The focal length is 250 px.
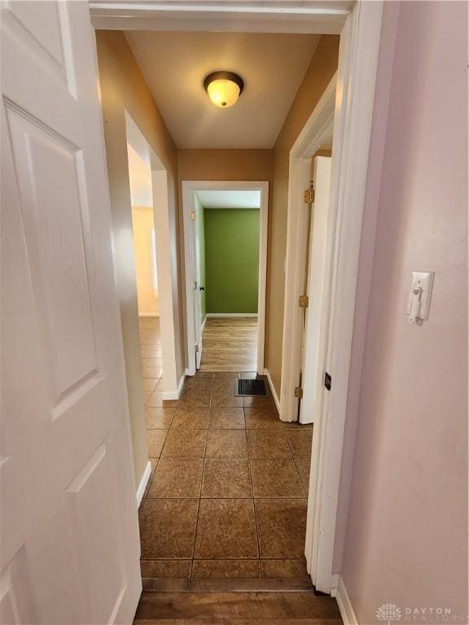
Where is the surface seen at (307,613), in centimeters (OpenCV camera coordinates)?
(29, 118, 100)

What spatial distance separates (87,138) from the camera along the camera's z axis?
700 mm

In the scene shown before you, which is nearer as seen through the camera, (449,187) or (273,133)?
(449,187)

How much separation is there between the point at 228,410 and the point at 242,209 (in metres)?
4.52

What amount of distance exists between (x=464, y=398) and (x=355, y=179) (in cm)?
66

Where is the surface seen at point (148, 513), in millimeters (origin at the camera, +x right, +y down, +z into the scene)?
(-474, 1108, 1407)

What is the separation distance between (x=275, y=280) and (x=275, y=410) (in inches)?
49.3

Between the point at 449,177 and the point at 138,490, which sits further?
the point at 138,490

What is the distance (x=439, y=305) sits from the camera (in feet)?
1.89

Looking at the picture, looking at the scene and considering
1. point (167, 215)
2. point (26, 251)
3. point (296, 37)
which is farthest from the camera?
point (167, 215)

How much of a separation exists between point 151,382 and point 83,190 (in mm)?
2568

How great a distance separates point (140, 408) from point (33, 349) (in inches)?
43.5

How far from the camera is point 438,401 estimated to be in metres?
0.58

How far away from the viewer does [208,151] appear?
2.61m

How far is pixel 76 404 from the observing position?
64cm

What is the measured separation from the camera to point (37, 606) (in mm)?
527

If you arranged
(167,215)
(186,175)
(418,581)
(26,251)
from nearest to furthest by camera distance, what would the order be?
1. (26,251)
2. (418,581)
3. (167,215)
4. (186,175)

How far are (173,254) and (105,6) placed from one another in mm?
1745

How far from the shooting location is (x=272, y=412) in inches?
92.9

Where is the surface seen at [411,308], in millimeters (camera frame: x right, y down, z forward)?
(445, -11, 641)

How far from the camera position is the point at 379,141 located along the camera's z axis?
778 mm

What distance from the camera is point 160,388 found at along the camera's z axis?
9.14 feet
